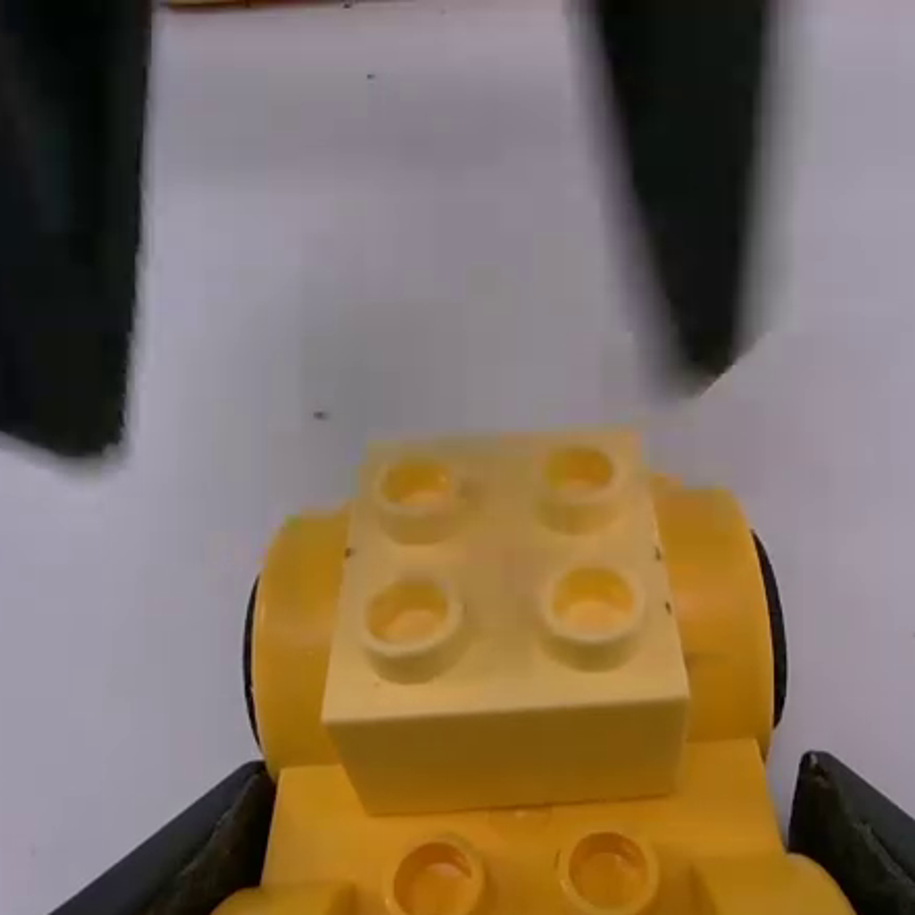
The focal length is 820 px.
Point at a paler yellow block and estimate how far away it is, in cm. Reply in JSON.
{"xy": [507, 669], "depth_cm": 7.2}
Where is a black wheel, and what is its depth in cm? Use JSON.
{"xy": [774, 611], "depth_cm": 9.2}
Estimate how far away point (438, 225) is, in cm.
20.2
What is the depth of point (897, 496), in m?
0.135
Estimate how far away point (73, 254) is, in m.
0.070
